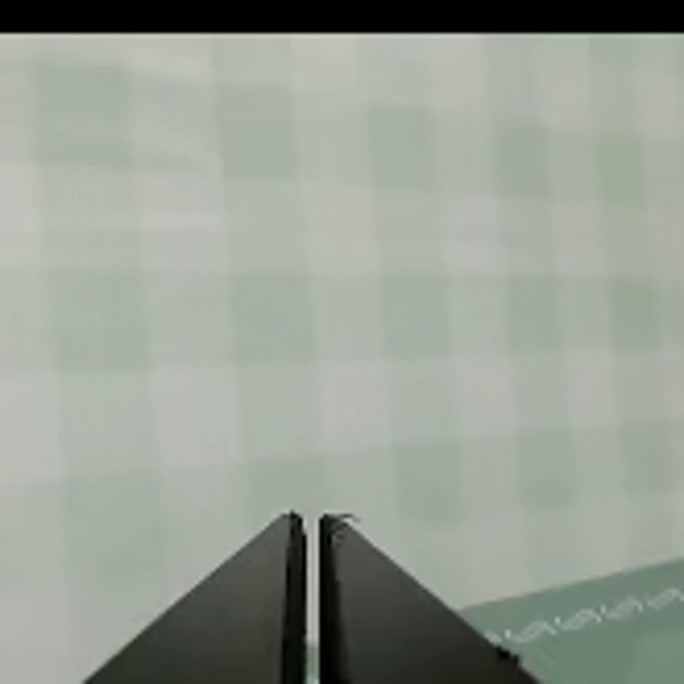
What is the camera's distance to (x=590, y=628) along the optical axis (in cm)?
51.4

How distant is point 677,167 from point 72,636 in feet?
1.421

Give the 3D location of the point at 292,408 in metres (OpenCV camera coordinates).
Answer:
(-0.022, 0.029, 0.430)

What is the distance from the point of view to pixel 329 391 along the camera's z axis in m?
0.442

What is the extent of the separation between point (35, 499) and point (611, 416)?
0.315 metres

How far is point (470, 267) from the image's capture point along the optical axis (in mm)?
496

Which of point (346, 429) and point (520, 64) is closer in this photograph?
point (346, 429)

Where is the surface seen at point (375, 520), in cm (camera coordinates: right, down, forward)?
(1.5, 8.1, 44.7)

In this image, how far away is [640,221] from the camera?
57.2 centimetres

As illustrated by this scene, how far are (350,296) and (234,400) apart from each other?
77 millimetres

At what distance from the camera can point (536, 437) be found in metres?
0.509

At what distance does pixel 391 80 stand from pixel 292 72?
56 millimetres

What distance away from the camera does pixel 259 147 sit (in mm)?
436

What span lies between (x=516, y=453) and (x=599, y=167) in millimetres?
171

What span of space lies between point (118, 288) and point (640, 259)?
0.312 m

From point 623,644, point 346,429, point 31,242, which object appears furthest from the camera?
point 623,644

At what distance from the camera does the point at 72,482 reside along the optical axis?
37.2 centimetres

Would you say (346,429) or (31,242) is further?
(346,429)

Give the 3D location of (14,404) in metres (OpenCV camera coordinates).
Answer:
(-0.120, 0.023, 0.364)

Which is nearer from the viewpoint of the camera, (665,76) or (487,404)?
(487,404)

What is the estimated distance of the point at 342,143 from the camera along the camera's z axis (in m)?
0.461

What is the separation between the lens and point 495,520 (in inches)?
19.16

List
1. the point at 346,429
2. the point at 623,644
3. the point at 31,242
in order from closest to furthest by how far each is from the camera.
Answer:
the point at 31,242, the point at 346,429, the point at 623,644
